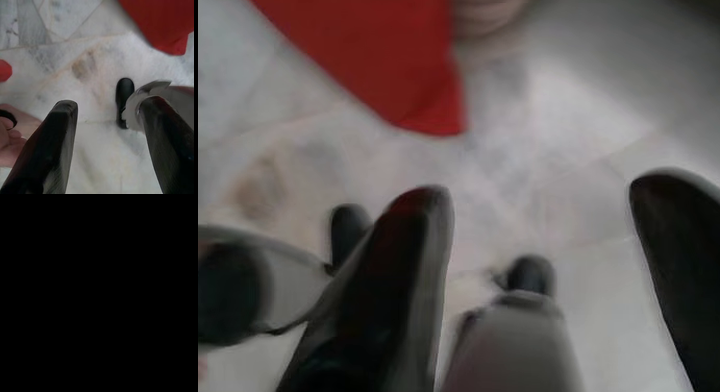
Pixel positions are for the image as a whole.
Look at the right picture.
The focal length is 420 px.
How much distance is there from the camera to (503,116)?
2.059 ft

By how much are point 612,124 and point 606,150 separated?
0.038 m

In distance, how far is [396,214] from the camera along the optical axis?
0.247ft

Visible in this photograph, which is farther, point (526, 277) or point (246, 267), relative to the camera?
point (526, 277)

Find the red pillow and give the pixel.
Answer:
(359, 29)

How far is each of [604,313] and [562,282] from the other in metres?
0.072

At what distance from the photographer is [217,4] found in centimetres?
80.1

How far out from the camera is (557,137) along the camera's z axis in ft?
2.006

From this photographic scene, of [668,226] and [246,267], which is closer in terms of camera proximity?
[668,226]

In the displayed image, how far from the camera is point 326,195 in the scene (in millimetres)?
689

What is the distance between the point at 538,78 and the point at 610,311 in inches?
13.86

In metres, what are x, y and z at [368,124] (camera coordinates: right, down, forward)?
(-0.142, -0.112, 0.669)

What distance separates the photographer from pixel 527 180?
2.046ft

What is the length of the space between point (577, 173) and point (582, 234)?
0.089 metres

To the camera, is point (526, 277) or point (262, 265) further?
point (526, 277)

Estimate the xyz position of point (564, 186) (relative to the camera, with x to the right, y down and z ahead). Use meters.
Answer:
(0.154, -0.015, 0.612)

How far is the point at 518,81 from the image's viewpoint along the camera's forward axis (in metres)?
0.620

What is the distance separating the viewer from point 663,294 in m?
0.087
